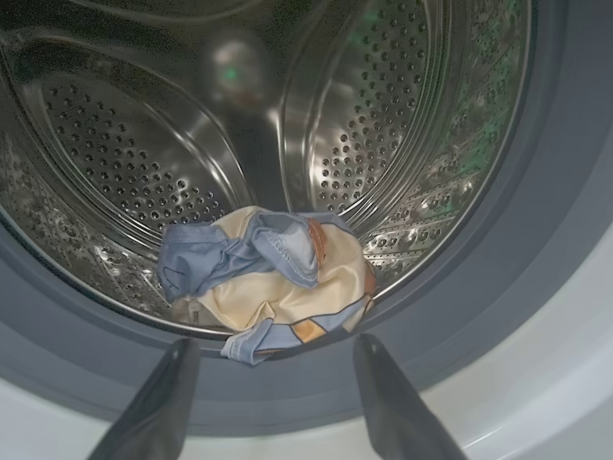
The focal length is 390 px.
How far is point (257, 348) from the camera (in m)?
0.243
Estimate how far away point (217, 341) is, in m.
0.261
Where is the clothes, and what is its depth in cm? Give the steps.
Position in the image: (270, 274)
Edge pixels: (173, 304), (364, 257)
Size in pixels = √((364 − 173)² + (304 − 257)²) = 197 px
Real size ≈ 13.4 cm
Depth = focal length × real size / size in pixels = 390 × 13.4 / 197 = 26.5 cm
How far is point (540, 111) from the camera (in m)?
0.175
